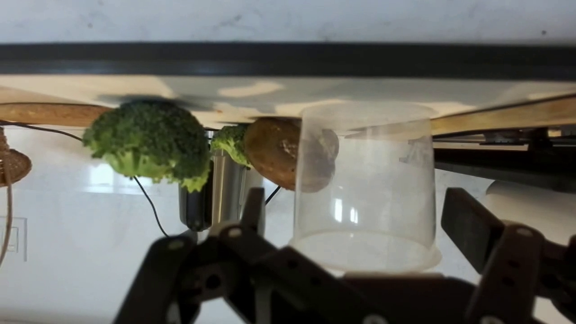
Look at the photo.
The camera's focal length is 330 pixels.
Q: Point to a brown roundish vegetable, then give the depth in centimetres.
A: x=272, y=150, 19cm
